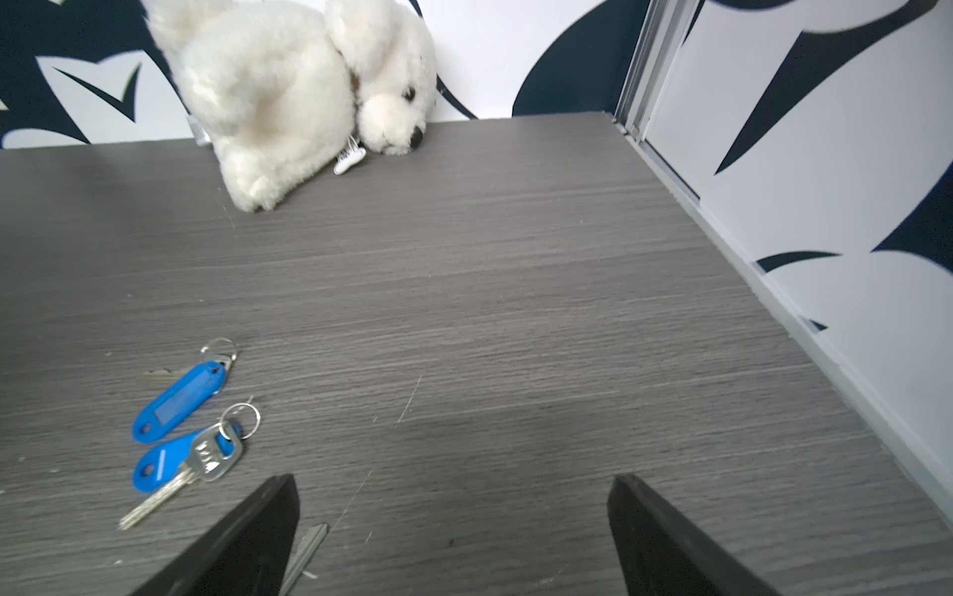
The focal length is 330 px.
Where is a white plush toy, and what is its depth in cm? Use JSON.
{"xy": [289, 79], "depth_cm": 26.0}
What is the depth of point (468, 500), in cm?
15.8
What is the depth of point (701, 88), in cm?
34.5
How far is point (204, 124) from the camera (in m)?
0.23
